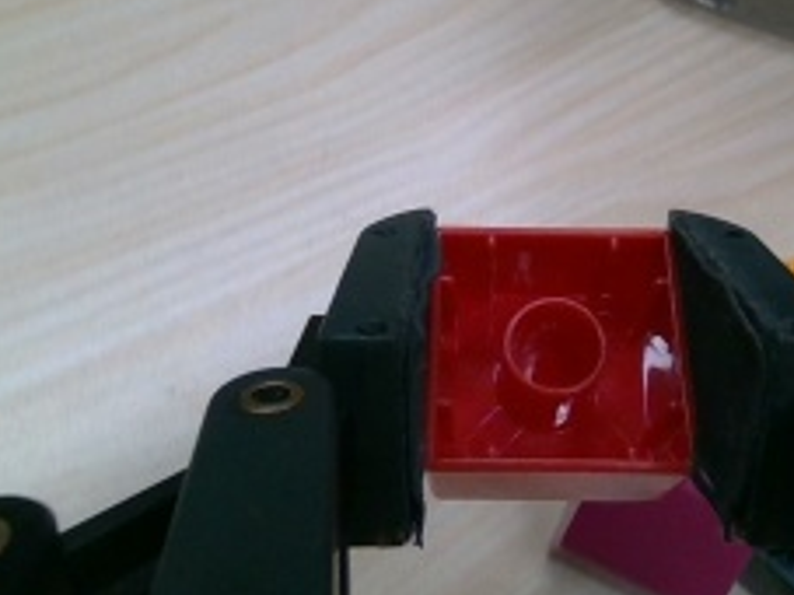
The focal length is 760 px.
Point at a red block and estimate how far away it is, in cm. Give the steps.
Pixel: (550, 351)
Edges: (557, 229), (557, 498)
Apparent size = 498 - 229 = 269 px
Real size ≈ 3.6 cm
Distance = focal length × real size / apparent size = 760 × 3.6 / 269 = 10.2 cm
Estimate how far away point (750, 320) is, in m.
0.080
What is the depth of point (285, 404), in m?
0.072
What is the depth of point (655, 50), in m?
0.237
